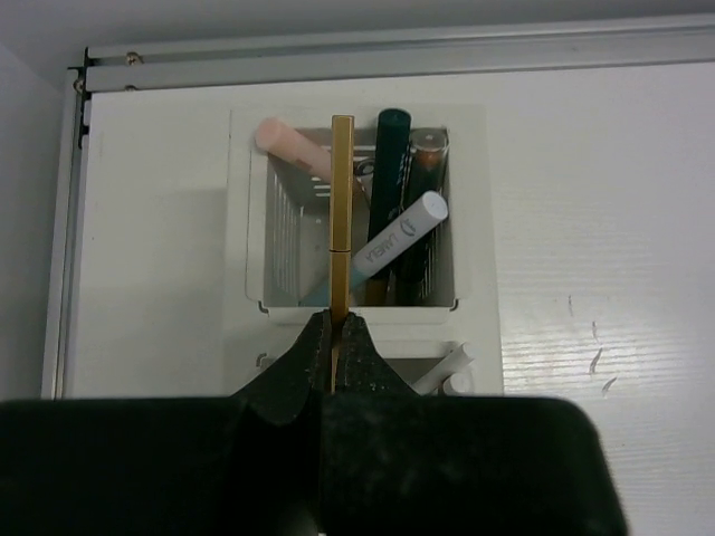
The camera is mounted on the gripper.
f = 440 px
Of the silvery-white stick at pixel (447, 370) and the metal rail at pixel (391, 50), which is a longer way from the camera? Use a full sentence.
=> Of the two, the silvery-white stick at pixel (447, 370) and the metal rail at pixel (391, 50), the farther is the metal rail.
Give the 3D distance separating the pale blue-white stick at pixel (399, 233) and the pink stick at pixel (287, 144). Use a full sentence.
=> The straight-line distance between the pale blue-white stick at pixel (399, 233) and the pink stick at pixel (287, 144) is 2.3 inches.
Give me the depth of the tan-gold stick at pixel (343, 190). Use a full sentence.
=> From the lens, the tan-gold stick at pixel (343, 190) is about 5.1 inches away.
